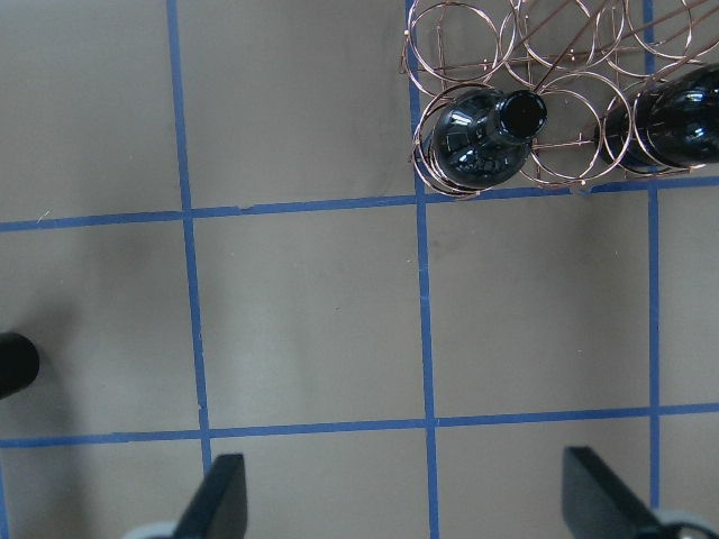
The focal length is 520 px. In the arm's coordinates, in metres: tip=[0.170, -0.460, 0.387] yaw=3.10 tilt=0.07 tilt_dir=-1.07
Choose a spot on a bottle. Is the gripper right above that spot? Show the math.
Bottle: pixel (480, 139)
Where the gripper would land: (388, 312)
Offset right in the image ≈ 0.061 m
Offset up in the image ≈ 0.138 m
Image right, in the arm's axes = (cos(yaw), sin(yaw)) = (cos(3.10), sin(3.10)) = (-0.999, 0.042)
Image up, in the arm's axes = (-sin(yaw), cos(yaw)) = (-0.042, -0.999)
Move = offset right × image right + offset up × image up = 0.061 × (-0.999, 0.042) + 0.138 × (-0.042, -0.999) = (-0.067, -0.135) m
New position = tip + move = (0.170, -0.460) + (-0.067, -0.135) = (0.103, -0.595) m
Length of the move = √((-0.067)² + (-0.135)²) = 0.151 m
Lined up (within 0.02 m)? 0.151 ≥ 0.02, so no
